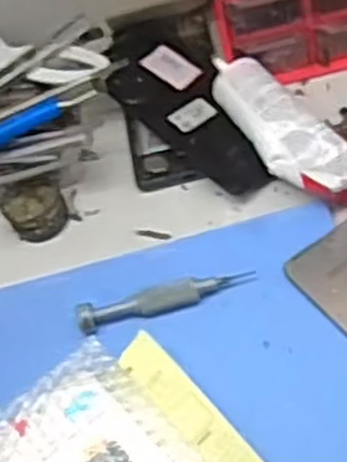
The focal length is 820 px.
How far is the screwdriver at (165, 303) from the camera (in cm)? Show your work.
Edge pixels: (78, 323), (253, 276)
Physical span across the view ≈ 10.9 cm
Apparent span = √((253 − 78)² + (323 − 276)²) = 181 px
Distance from the camera = focal length × physical span / apparent span = 820 × 10.9 / 181 = 49.4 cm
